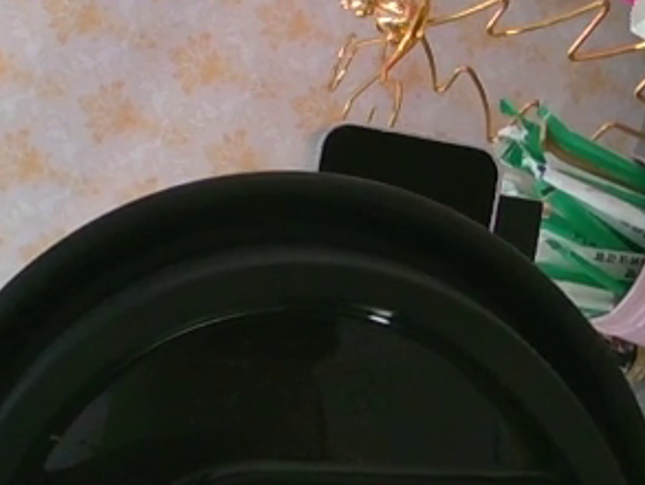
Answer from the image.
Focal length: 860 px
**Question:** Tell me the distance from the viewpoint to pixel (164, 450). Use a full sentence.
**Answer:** Along the camera's viewing axis, pixel (164, 450) is 8.7 cm out.

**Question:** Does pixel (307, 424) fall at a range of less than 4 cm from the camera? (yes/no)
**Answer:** No

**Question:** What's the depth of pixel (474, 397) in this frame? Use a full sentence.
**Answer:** In this image, the depth of pixel (474, 397) is roughly 9.1 cm.

